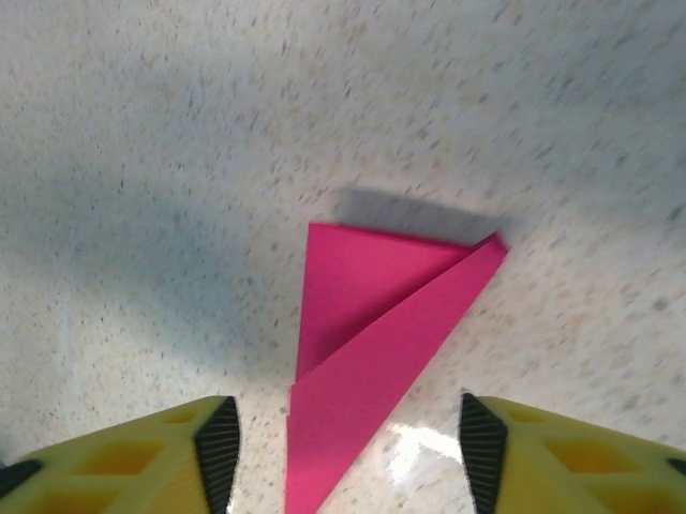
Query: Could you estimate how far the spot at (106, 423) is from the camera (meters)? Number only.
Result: 0.322
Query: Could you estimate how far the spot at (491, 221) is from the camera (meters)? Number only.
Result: 0.172
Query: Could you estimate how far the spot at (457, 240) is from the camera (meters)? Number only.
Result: 0.180
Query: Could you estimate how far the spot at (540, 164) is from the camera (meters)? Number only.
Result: 0.162
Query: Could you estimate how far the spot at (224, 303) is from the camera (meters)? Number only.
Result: 0.251
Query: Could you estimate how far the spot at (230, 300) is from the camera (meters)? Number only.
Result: 0.248
